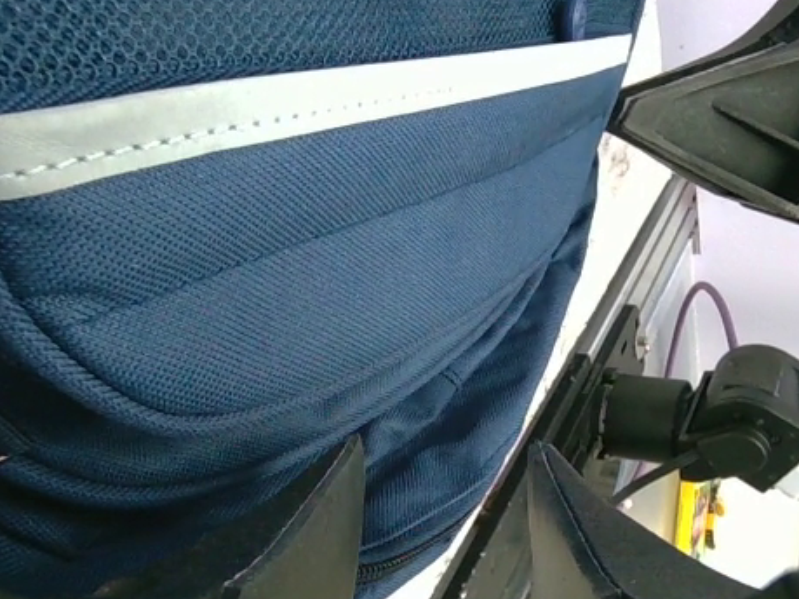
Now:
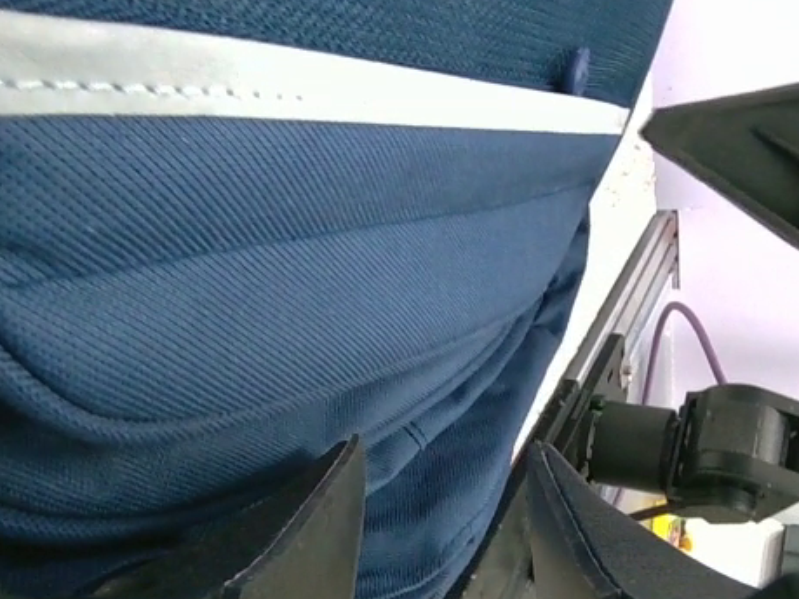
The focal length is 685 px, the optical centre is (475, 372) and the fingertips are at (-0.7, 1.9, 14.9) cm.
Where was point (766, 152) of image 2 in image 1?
[728, 125]
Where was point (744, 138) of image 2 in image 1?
[707, 115]
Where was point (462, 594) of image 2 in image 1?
[471, 572]
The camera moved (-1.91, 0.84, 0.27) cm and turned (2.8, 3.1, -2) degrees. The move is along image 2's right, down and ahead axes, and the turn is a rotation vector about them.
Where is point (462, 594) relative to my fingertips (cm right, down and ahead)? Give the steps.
Match in image 1: (471, 572)
Lens distortion: small
With the camera's turn undone = (471, 572) rotated by (-2.8, -3.1, 2) degrees = (426, 608)
Shift in x = 426 - 462 = -36 px
Pixels from centre = 426 - 475 = -49 px
Depth = (focal length · move right - pixels from centre · move ahead) / shift = (685 · (-1.91) - (-49) · 0.27) / (-36) = (-1308.35 - (-13.23)) / (-36) = -1295.12 / (-36) = 36.0 cm
Right of the camera = (x - centre x) · depth / focal length = (462 - 475) · 36.0 / 685 = -0.7 cm
Down from the camera = (y - centre y) · depth / focal length = (594 - 372) · 36.0 / 685 = 11.7 cm
From the fingertips = (right, down, depth) - fingertips = (-0.7, 11.7, 36.0) - (-0.7, 1.9, 14.9) = (0.0, 9.8, 21.1) cm
Would the fingertips close on that exact spot? no
